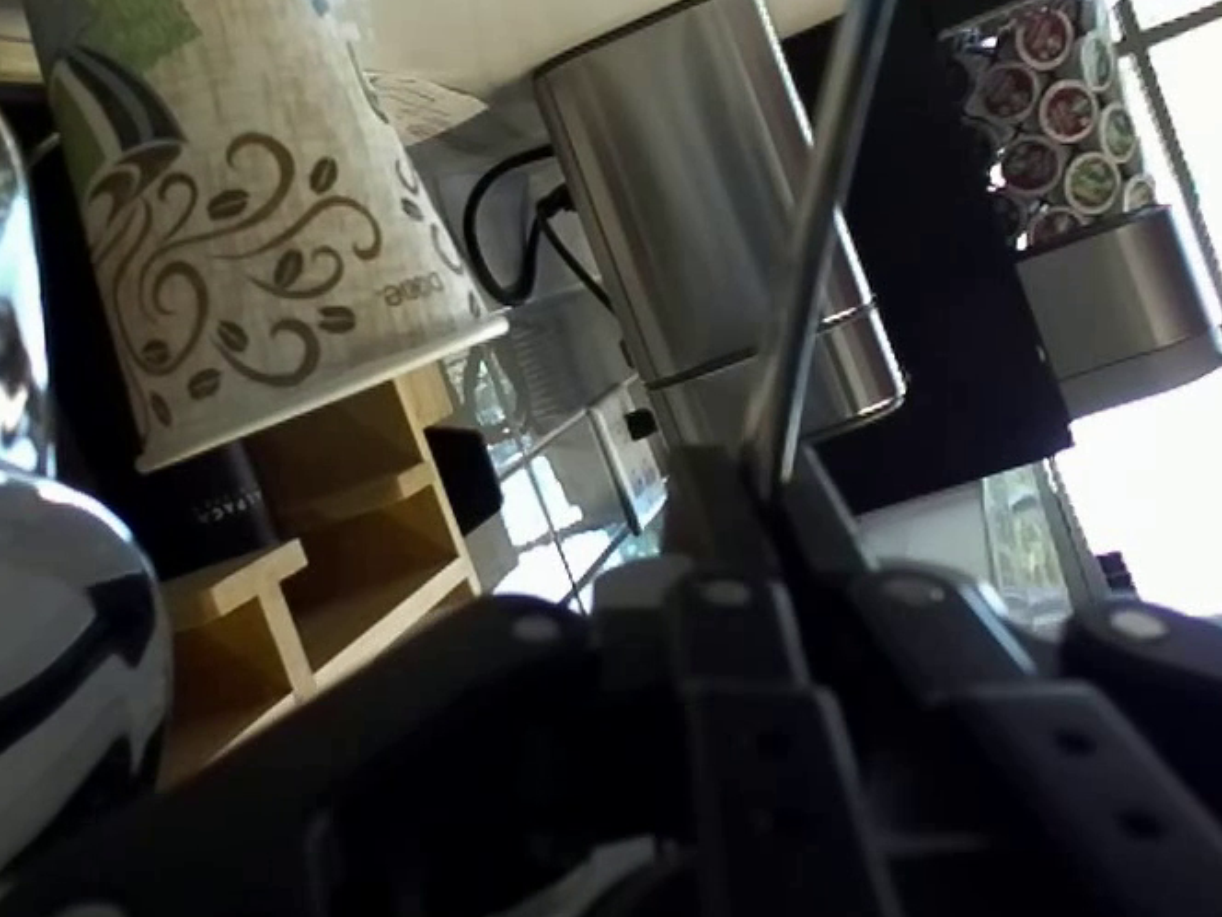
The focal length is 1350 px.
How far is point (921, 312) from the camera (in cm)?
89.6
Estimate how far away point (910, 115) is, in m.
0.892
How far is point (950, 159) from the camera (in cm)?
89.0
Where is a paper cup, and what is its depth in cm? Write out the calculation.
Location: (269, 245)
Endpoints: (75, 199), (367, 86)
Size in the image = sqrt((367 - 75)^2 + (199 - 86)^2) = 313 px
True size ≈ 6.6 cm
Distance from the camera = focal length * true size / size in the image = 1350 * 6.6 / 313 = 28.5 cm
